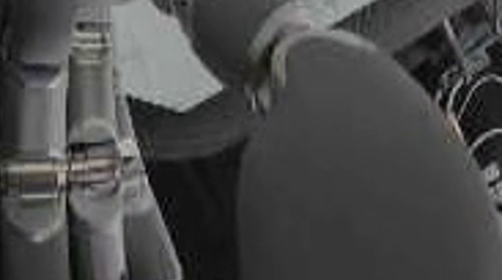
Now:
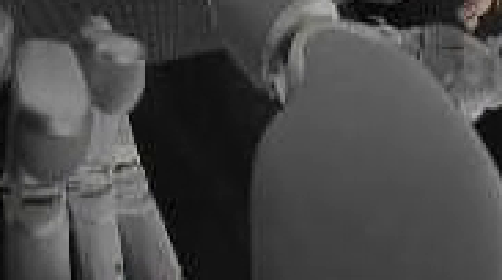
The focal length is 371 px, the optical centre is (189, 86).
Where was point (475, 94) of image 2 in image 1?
hidden
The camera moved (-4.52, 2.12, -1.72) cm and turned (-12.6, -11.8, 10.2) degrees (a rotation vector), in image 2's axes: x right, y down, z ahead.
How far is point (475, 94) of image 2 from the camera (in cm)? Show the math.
Match in image 1: hidden, so can't triangulate
Depth by eye ≈ 29.7 cm
